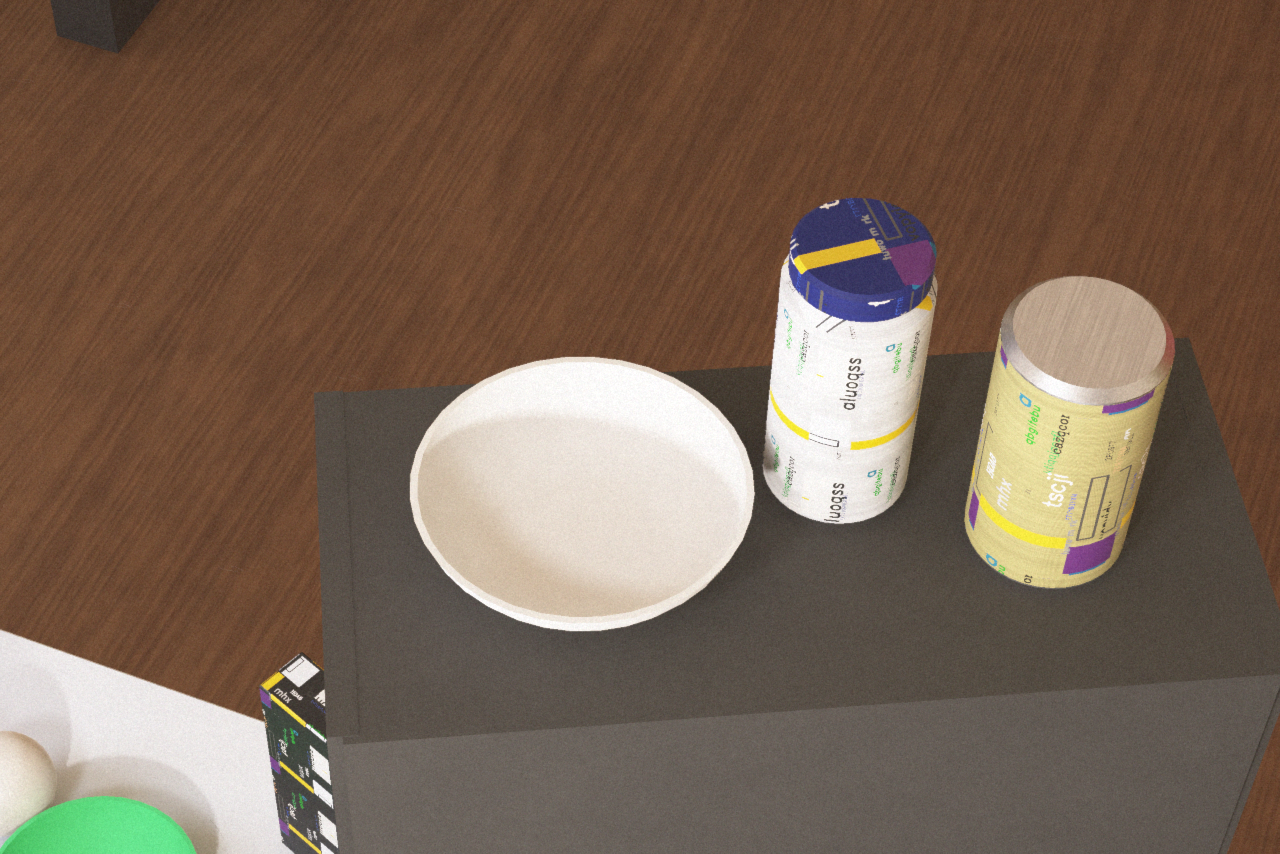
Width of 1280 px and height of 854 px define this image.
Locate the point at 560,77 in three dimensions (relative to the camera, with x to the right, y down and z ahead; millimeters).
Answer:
(-96, -421, 3142)

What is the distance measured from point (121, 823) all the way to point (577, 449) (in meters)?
0.687

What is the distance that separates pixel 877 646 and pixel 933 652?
0.022m

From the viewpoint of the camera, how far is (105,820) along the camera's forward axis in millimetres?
1658

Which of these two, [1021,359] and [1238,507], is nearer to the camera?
[1021,359]

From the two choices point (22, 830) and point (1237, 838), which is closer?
point (22, 830)

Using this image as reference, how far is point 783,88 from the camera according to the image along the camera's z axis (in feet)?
10.301

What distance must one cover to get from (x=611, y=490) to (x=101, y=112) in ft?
6.991

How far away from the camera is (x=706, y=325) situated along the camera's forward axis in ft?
9.457

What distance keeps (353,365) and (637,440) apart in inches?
69.67

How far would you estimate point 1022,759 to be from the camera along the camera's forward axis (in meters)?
1.062

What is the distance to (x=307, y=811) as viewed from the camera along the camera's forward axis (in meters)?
1.608

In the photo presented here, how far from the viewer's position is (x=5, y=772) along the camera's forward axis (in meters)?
1.631

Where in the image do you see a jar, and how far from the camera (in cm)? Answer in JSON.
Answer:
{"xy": [849, 359], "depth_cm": 99.6}

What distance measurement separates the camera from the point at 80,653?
101.26 inches

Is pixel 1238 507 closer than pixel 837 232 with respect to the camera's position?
No

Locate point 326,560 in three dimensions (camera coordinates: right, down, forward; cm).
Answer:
(-12.7, 5.4, 105.9)

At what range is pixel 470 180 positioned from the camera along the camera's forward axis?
302.2 cm

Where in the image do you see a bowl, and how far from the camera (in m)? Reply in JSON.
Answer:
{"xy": [581, 492], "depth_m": 1.081}
